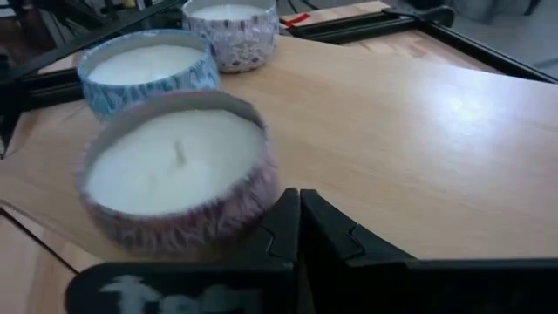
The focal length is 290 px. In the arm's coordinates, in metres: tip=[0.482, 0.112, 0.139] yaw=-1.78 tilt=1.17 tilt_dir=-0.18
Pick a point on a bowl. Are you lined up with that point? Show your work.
Bowl: at (190, 231)
Going straight down, the gripper lands at: (305, 209)
Error right in the image ≈ -0.031 m
Error up in the image ≈ -0.025 m
Image right, in the arm's axes = (cos(yaw), sin(yaw)) = (cos(-1.78), sin(-1.78)) = (-0.208, -0.978)
Image up, in the arm's axes = (-sin(yaw), cos(yaw)) = (0.978, -0.208)
Move = error right * image right + error up * image up = -0.031 * (-0.208, -0.978) + (-0.025) * (0.978, -0.208) = (-0.018, 0.036) m
Goal = tip + move = (0.482, 0.112) + (-0.018, 0.036) = (0.464, 0.148) m
Distance to move = sqrt((-0.018)^2 + 0.036^2) = 0.040 m
Lined up (within 0.02 m)? 0.040 >= 0.02, so no
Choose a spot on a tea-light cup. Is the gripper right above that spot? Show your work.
Tea-light cup: at (177, 180)
Going straight down, the gripper lands at: (305, 209)
Error right in the image ≈ -0.039 m
Error up in the image ≈ -0.007 m (measured parallel to the ground, though from here the point appears above the landing spot)
Image right, in the arm's axes = (cos(yaw), sin(yaw)) = (cos(-1.78), sin(-1.78)) = (-0.208, -0.978)
Image up, in the arm's axes = (-sin(yaw), cos(yaw)) = (0.978, -0.208)
Move = error right * image right + error up * image up = -0.039 * (-0.208, -0.978) + (-0.007) * (0.978, -0.208) = (0.001, 0.040) m
Goal = tip + move = (0.482, 0.112) + (0.001, 0.040) = (0.483, 0.152) m
Distance to move = sqrt(0.001^2 + 0.040^2) = 0.040 m
Lined up (within 0.02 m)? 0.040 >= 0.02, so no
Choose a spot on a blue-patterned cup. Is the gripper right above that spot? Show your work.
Blue-patterned cup: at (109, 97)
Going straight down, the gripper lands at: (305, 209)
Error right in the image ≈ -0.076 m
Error up in the image ≈ 0.033 m
Image right, in the arm's axes = (cos(yaw), sin(yaw)) = (cos(-1.78), sin(-1.78)) = (-0.208, -0.978)
Image up, in the arm's axes = (-sin(yaw), cos(yaw)) = (0.978, -0.208)
Move = error right * image right + error up * image up = -0.076 * (-0.208, -0.978) + 0.033 * (0.978, -0.208) = (0.048, 0.067) m
Goal = tip + move = (0.482, 0.112) + (0.048, 0.067) = (0.530, 0.179) m
Distance to move = sqrt(0.048^2 + 0.067^2) = 0.082 m
Lined up (within 0.02 m)? 0.082 >= 0.02, so no
